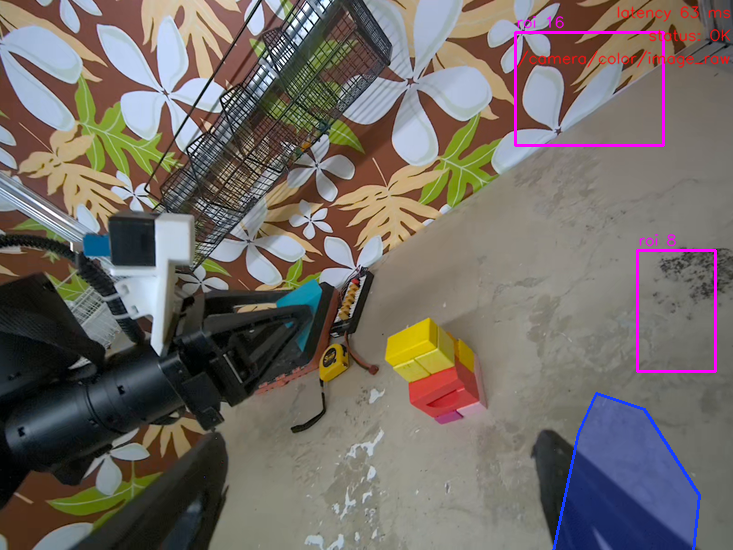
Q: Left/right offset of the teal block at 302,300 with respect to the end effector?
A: 6.4 centimeters to the left
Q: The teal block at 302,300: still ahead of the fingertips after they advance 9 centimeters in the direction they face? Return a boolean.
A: True
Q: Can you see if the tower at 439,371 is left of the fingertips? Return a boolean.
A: False
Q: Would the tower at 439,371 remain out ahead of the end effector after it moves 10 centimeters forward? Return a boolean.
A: True
